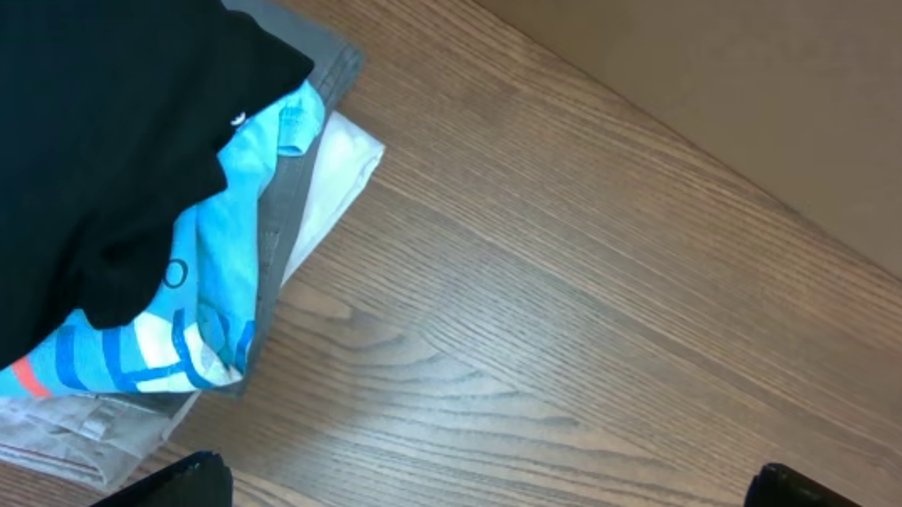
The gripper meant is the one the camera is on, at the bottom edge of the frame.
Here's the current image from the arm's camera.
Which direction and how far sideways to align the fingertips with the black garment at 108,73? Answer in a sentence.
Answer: Compared with the fingertips, the black garment at 108,73 sits off to the side by 6.2 inches to the left.
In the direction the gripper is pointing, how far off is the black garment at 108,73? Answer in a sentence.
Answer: Counting only the direction the gripper points, the black garment at 108,73 is ahead of the jaw tips by 6.6 inches.
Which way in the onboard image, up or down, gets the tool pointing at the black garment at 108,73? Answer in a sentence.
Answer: To point right at the black garment at 108,73, the image-frame shift for the gripper is up.
